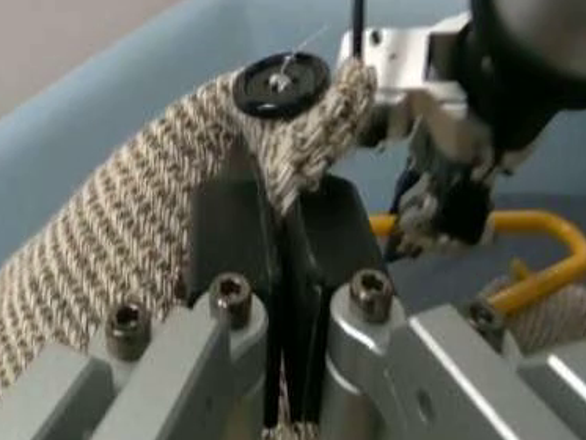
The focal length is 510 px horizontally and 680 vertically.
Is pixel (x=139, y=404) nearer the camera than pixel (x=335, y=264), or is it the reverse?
Pixel (x=139, y=404)
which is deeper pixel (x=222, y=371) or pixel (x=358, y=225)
Pixel (x=358, y=225)
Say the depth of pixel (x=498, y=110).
0.254 meters
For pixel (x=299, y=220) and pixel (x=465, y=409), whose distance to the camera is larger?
Pixel (x=299, y=220)
